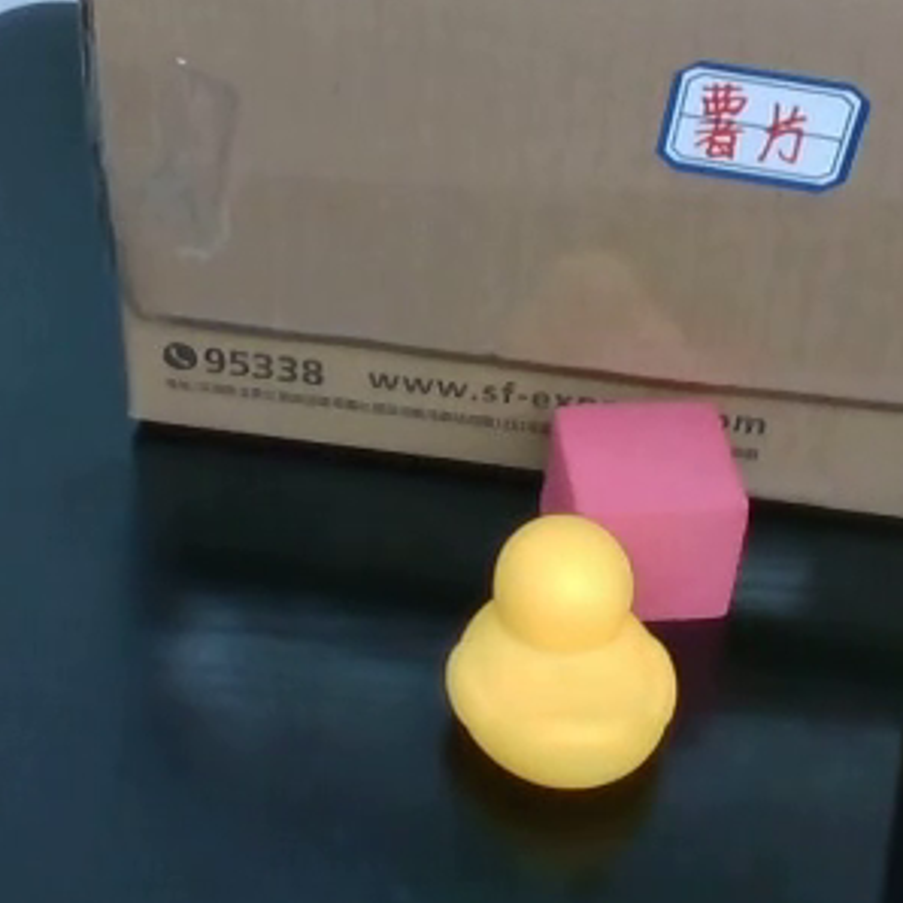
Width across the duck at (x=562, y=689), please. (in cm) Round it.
About 4 cm

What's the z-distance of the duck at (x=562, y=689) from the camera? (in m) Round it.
About 0.37 m

